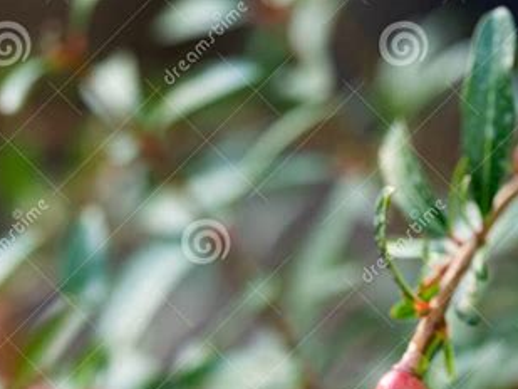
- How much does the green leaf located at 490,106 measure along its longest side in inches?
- around 1.4 inches
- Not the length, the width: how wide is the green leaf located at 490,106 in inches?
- around 0.3 inches
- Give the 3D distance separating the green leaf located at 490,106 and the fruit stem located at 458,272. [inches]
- around 2.2 inches
